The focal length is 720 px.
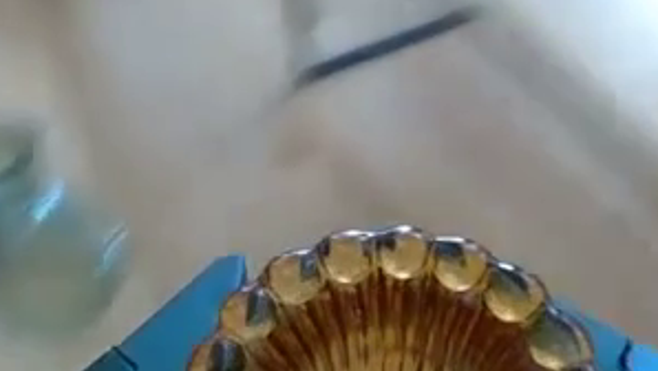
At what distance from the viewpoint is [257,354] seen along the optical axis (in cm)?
7.2

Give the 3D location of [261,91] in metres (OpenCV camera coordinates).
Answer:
(-0.040, -0.055, 0.419)

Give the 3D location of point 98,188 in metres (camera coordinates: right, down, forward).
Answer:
(-0.122, 0.002, 0.372)

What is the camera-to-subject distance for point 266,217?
1.182ft

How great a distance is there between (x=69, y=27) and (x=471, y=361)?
439 millimetres

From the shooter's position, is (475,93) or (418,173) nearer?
(418,173)

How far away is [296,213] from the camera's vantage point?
363 mm

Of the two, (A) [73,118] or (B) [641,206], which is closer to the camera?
(B) [641,206]

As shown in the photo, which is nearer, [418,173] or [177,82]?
[418,173]

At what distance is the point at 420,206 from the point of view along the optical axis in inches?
14.43

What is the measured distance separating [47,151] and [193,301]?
33.4 centimetres

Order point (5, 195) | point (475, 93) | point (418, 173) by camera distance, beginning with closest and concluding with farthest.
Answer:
point (5, 195)
point (418, 173)
point (475, 93)

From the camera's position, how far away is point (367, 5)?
470 millimetres

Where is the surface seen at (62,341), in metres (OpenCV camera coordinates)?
(-0.120, 0.070, 0.317)

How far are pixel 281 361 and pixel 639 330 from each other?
29.2 cm

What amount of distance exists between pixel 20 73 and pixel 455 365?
41.5 cm

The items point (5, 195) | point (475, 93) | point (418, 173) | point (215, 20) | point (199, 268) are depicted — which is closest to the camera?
point (5, 195)

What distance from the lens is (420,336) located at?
0.250ft

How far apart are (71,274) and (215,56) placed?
16.6cm

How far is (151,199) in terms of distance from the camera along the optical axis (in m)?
0.367

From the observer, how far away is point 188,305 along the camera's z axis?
8.5 cm

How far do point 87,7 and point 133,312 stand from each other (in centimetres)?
23.8

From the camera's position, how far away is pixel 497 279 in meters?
0.074
